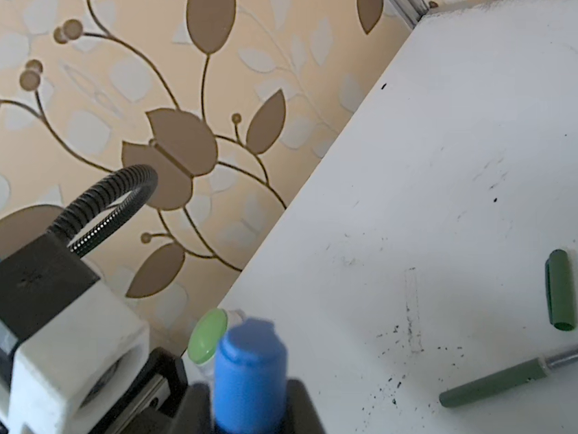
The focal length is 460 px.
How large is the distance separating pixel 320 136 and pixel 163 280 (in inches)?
14.08

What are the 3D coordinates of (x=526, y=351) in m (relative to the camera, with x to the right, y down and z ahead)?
(0.173, 0.089, 0.377)

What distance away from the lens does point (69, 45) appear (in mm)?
615

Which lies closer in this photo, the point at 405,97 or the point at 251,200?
the point at 405,97

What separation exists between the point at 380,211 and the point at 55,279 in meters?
0.48

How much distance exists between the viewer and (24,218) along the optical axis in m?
0.65

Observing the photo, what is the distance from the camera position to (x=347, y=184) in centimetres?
66.1

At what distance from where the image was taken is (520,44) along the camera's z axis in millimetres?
567

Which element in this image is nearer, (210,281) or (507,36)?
(507,36)

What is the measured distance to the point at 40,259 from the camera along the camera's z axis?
0.14 m

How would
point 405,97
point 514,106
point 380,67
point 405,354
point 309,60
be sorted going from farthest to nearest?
point 380,67 > point 309,60 > point 405,97 > point 514,106 > point 405,354

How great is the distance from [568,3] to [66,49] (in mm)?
652

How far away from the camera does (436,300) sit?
17.94 inches

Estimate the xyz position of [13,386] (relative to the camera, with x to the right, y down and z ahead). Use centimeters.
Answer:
(-7.6, 4.3, 12.7)

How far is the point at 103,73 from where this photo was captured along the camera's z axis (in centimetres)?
64.4

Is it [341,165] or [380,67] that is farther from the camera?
[380,67]

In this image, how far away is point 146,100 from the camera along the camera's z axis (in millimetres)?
681

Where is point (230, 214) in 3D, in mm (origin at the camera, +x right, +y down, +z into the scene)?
(-102, -8, 788)

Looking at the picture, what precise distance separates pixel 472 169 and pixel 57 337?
18.60 inches

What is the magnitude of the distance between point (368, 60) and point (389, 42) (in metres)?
0.06

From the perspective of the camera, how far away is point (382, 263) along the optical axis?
0.53 m

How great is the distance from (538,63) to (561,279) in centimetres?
26.4

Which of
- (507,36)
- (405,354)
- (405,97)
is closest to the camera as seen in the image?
(405,354)
